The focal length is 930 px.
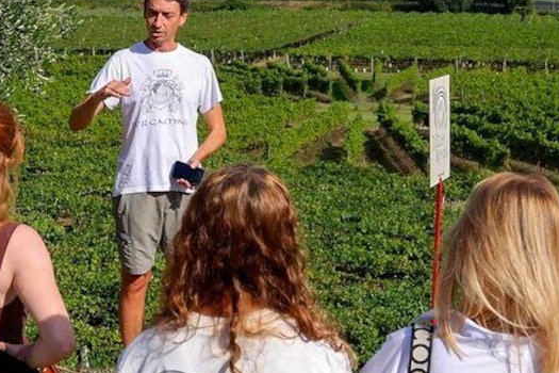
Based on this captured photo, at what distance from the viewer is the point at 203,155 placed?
5368 millimetres

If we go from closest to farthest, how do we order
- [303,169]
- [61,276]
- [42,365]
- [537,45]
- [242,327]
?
1. [242,327]
2. [42,365]
3. [61,276]
4. [303,169]
5. [537,45]

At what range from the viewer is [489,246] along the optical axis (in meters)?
2.57

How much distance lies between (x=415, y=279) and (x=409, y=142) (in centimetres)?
1175

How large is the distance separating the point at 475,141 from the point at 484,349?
21.2m

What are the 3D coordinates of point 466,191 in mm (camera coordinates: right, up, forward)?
(3804, -100, 19035)

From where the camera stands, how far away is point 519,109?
2961cm

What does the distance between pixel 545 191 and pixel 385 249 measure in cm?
1069

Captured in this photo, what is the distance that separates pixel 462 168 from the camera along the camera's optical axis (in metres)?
22.7

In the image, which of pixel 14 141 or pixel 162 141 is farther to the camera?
pixel 162 141

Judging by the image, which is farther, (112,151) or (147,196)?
(112,151)

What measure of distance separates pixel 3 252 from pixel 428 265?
10263mm

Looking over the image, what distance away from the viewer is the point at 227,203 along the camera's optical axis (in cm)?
250

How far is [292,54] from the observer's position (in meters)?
51.0

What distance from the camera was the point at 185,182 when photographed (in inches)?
207

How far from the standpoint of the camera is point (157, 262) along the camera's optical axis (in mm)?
11361

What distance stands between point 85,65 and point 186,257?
38029mm

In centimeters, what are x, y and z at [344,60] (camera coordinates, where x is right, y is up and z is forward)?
(333, 648, 4801)

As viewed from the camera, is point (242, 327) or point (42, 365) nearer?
point (242, 327)

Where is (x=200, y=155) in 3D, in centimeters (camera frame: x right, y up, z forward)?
(-45, 18, 533)

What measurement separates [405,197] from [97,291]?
8.81 m

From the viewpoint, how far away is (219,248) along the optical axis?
2.51m

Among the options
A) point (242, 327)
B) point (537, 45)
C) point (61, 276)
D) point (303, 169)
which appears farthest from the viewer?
point (537, 45)
